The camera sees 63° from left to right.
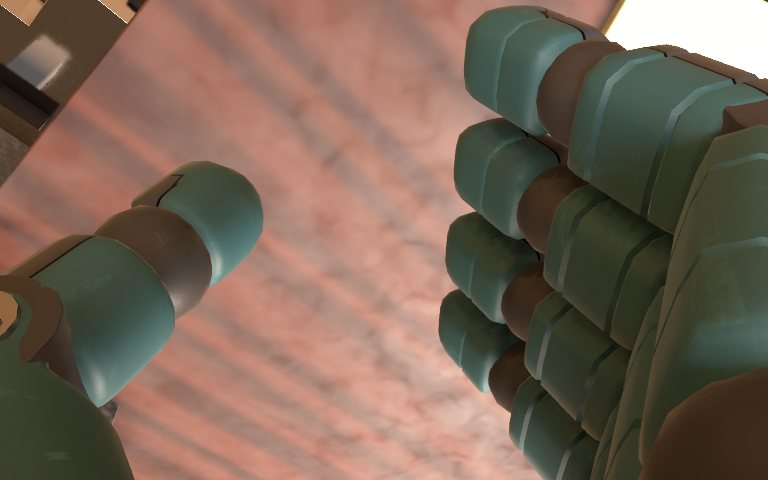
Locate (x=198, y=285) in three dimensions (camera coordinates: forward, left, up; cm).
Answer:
(14.5, 4.3, -1.1)

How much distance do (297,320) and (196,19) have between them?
243 millimetres

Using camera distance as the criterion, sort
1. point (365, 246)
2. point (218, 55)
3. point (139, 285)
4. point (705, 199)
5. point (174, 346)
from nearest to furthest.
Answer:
point (705, 199), point (139, 285), point (218, 55), point (365, 246), point (174, 346)

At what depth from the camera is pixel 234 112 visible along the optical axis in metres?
0.396

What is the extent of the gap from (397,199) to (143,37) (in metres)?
0.191

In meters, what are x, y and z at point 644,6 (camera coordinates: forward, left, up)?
(0.360, -0.150, 0.135)

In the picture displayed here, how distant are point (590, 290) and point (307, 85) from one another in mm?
295

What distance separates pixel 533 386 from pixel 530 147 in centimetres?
6.2

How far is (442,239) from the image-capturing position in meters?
0.464

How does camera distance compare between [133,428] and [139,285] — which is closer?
[139,285]

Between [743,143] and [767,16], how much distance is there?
1.163 feet

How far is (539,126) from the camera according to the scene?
136 millimetres

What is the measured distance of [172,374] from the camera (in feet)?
1.750

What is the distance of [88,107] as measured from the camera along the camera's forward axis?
1.275ft

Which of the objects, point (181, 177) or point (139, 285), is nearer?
point (139, 285)

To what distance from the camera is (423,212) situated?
0.448 m

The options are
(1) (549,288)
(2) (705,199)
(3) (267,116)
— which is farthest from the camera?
(3) (267,116)

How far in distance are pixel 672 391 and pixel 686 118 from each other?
5.3 cm

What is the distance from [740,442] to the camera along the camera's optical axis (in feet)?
0.157

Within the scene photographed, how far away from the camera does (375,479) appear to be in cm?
64.0

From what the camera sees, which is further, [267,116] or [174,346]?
[174,346]

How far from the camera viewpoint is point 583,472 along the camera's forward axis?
0.147 metres

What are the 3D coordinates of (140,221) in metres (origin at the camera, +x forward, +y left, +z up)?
(0.140, 0.055, 0.004)
